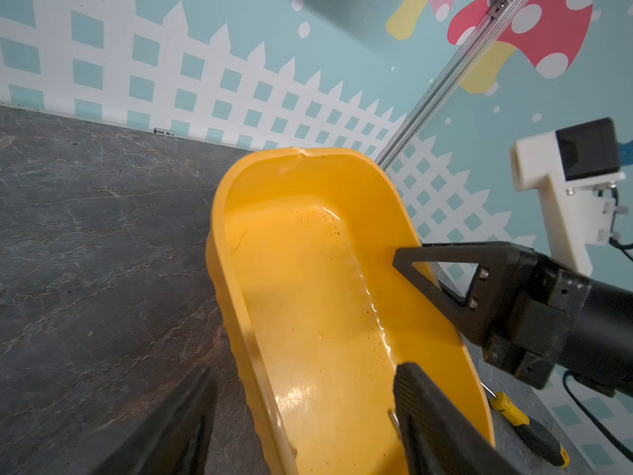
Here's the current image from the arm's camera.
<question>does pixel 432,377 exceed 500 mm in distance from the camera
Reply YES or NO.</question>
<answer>NO</answer>
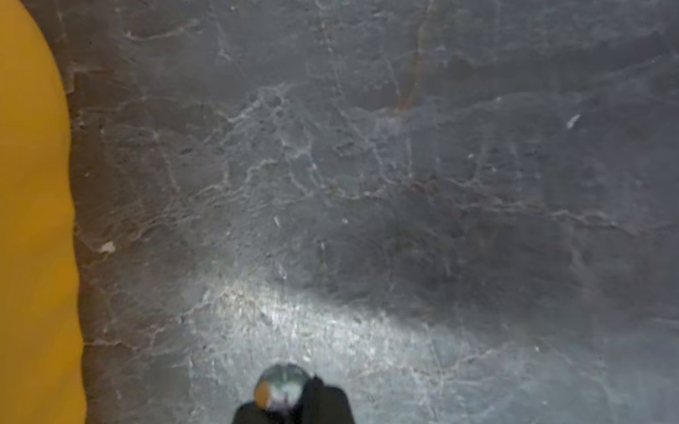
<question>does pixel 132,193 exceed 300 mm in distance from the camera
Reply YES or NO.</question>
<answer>NO</answer>
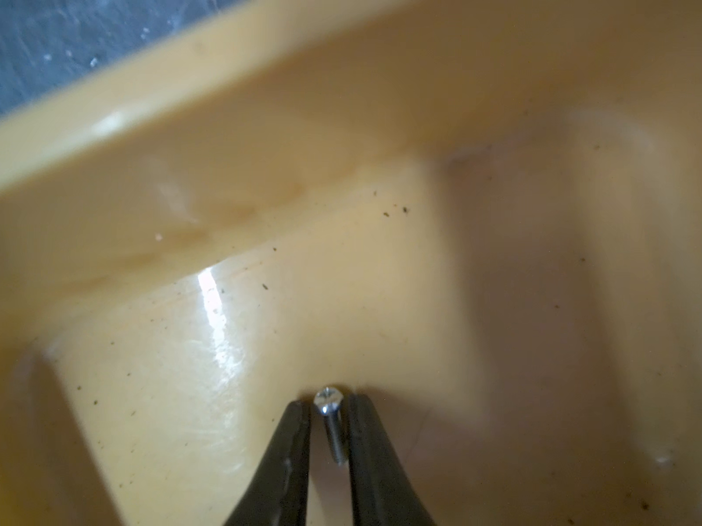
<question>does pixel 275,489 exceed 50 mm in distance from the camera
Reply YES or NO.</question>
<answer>YES</answer>
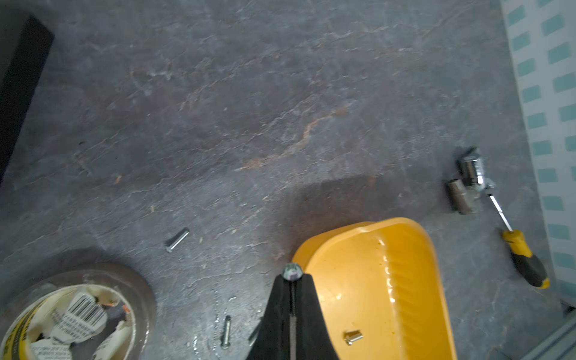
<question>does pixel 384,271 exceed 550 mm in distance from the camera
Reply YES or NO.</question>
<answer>NO</answer>
